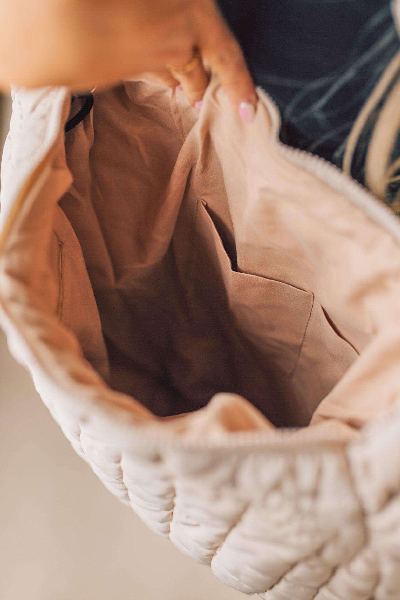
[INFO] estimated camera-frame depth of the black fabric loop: 47cm
